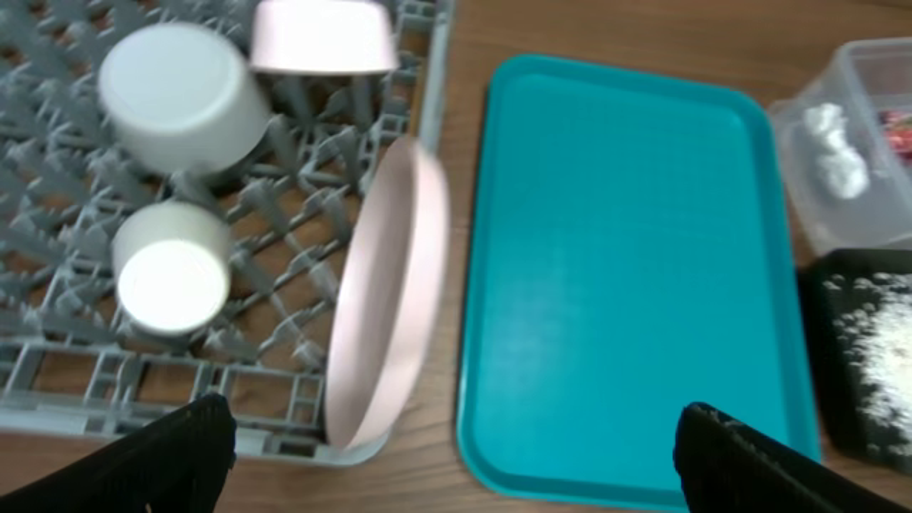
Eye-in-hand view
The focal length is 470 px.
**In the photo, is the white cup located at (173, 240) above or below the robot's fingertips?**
above

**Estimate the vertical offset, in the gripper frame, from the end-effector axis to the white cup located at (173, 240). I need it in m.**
down by 0.035

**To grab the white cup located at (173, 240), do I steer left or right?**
left

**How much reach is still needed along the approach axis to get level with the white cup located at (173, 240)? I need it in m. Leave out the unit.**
0.172

